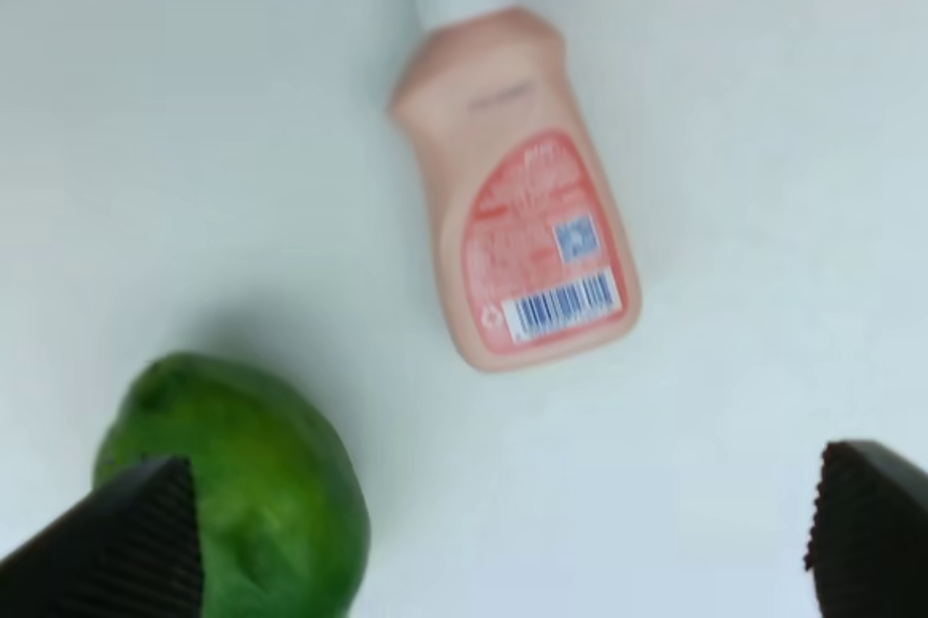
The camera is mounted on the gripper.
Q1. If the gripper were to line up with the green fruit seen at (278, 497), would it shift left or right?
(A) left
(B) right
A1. A

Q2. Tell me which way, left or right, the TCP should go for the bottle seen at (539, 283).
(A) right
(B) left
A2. A

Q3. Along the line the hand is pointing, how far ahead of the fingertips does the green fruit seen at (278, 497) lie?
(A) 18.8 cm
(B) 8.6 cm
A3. B

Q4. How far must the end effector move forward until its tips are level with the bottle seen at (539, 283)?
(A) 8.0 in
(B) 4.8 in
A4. B

